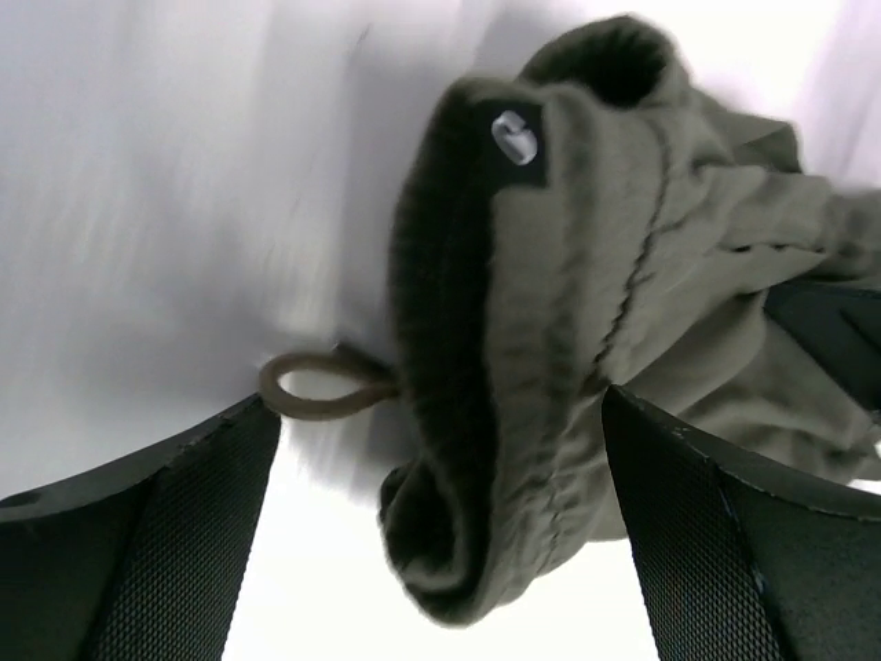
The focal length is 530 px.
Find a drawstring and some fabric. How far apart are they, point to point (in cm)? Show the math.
Drawstring: at (344, 361), depth ≈ 15.8 cm
Fabric: at (600, 223), depth ≈ 11.0 cm
Difference in the image plane ≈ 7.0 cm
Depth difference = 15.8 - 11.0 = 4.8 cm
Straight-line distance = √(difference in the image plane² + depth difference²) = √(7.0² + 4.8²) = 8.5 cm
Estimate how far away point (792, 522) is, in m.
0.07
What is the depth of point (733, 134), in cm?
20.1
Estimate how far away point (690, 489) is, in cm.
9.5
